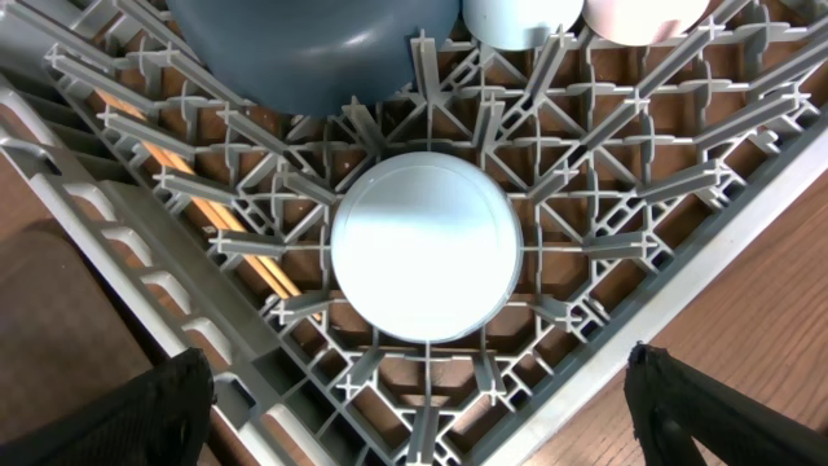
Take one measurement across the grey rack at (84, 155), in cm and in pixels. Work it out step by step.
Actual span ≈ 41.3 cm
Edge pixels: (67, 232), (760, 232)
Apparent span = 760 - 67 = 693 px
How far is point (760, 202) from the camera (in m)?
0.26
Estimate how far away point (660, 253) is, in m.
0.29
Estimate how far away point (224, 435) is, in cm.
31.6
